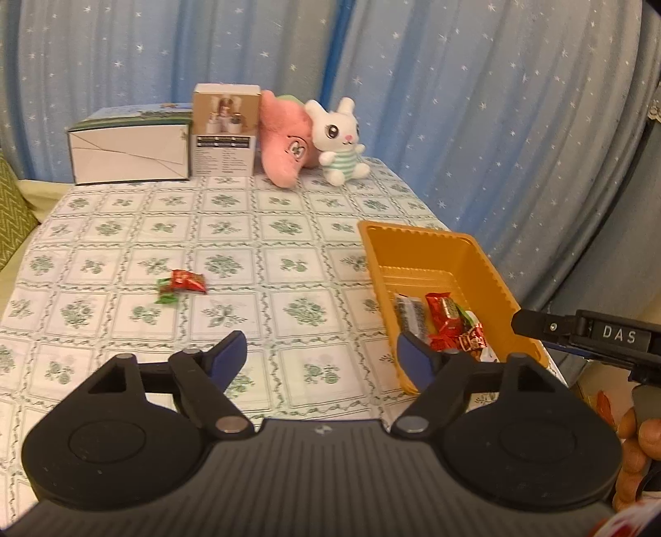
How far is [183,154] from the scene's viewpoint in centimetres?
54.5

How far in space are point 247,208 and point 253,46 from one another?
53.0 cm

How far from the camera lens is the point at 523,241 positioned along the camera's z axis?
1.085 m

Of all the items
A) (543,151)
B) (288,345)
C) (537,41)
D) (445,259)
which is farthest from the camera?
(543,151)

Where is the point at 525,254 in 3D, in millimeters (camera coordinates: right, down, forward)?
(853, -30, 1095)

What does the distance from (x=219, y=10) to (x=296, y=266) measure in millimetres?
748

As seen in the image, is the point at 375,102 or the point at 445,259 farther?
the point at 375,102

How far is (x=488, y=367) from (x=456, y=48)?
957 mm

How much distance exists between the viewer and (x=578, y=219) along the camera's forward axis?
935 mm

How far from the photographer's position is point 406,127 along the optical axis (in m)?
0.874

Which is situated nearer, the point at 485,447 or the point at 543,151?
the point at 485,447

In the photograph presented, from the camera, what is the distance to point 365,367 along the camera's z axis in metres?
0.341

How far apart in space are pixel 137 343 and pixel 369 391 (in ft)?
0.880

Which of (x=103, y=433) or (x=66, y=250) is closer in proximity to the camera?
(x=103, y=433)

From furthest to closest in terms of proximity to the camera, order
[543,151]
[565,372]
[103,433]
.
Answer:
1. [565,372]
2. [543,151]
3. [103,433]

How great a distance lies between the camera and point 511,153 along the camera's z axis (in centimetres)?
89.8

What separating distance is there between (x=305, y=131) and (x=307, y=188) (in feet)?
0.418

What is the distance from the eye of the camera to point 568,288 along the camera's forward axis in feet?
3.403

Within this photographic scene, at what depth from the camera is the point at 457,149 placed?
2.922 feet

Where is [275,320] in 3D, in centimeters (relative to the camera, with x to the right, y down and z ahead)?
(-5.8, 7.2, 37.0)

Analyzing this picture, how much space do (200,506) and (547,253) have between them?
1.390 metres

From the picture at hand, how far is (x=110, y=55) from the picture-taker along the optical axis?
62.5cm

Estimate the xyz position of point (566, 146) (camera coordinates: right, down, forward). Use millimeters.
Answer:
(913, -430, 824)
